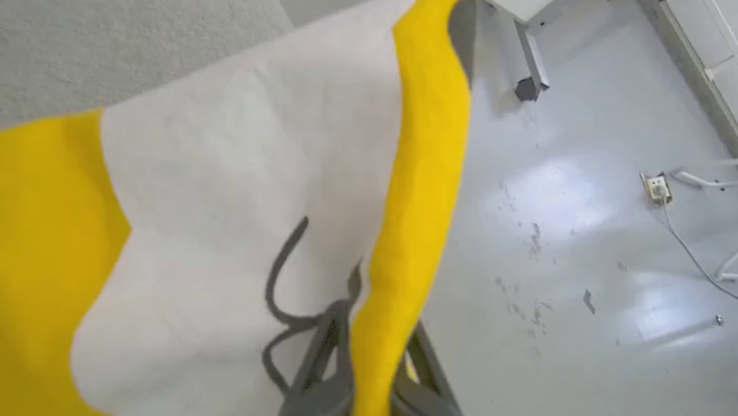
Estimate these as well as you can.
- I'd like the distance from the camera to the surface at (512, 43). In cm, please. Roughly is fine. Format: JSON
- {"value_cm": 148}
- In this photo, does the surface at (68, 400) lie less than 30 centimeters from the point the shot was taken from? Format: JSON
- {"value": true}
- The surface at (51, 294) and the surface at (511, 44): which one is nearer to the camera? Format: JSON
- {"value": "surface at (51, 294)"}
- Which object lies further away from the lens, the surface at (492, 82) or the surface at (0, 338)? Format: JSON
- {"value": "surface at (492, 82)"}
- How far is the surface at (38, 338) from where the picture was taken (cm)? Roughly is fine. Format: JSON
- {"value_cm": 14}
